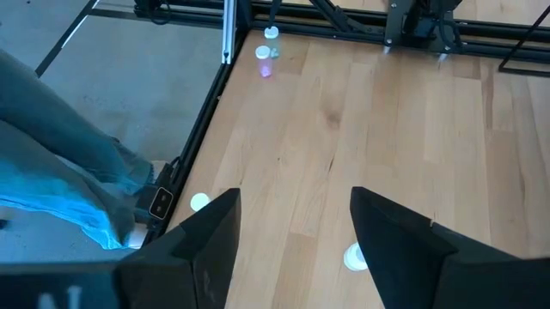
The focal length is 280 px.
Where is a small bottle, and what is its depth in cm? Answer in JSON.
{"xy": [262, 51], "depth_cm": 51.2}
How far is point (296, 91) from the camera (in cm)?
54.0
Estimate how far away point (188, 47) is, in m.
1.855
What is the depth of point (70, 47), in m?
1.994
